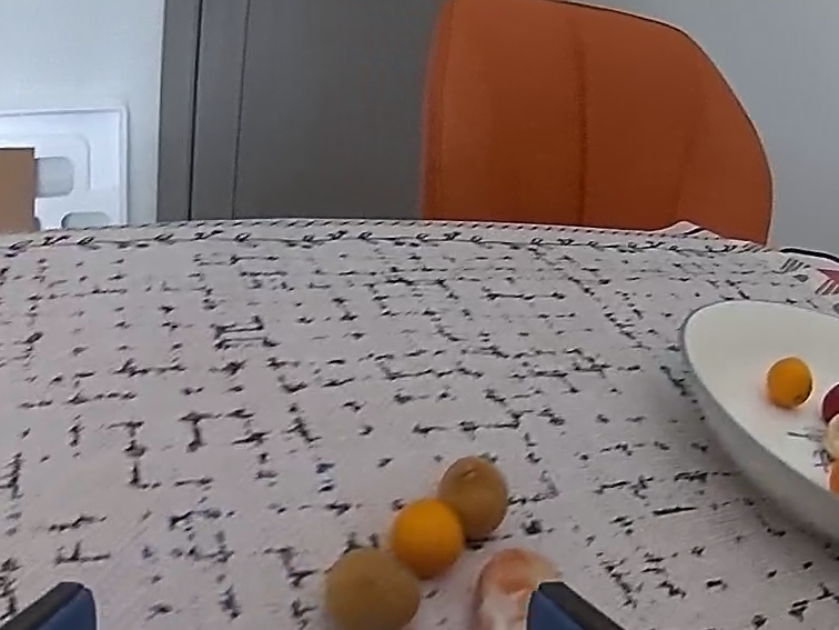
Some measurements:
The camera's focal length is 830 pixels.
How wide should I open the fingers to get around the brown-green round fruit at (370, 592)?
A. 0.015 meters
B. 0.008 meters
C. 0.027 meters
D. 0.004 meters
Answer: C. 0.027 meters
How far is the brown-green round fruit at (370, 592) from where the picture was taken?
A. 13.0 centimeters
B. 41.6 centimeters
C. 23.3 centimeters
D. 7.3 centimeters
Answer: C. 23.3 centimeters
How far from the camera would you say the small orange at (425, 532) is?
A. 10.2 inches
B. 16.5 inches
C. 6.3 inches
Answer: A. 10.2 inches
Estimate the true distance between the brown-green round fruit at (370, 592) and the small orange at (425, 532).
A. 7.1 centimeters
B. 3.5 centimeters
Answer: B. 3.5 centimeters
